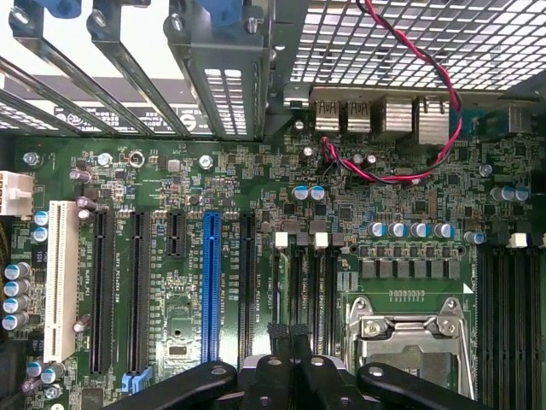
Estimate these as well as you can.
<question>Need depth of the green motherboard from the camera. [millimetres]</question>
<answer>It's roughly 198 mm from the lens.</answer>
